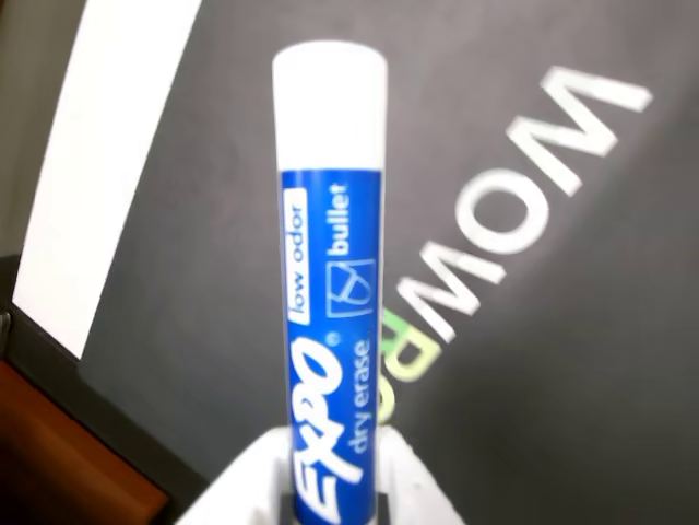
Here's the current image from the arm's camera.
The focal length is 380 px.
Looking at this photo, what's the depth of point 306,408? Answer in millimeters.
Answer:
81 mm
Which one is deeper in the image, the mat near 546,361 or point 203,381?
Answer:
point 203,381
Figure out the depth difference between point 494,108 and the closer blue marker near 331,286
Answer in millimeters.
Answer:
100 mm
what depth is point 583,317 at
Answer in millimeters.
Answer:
184 mm
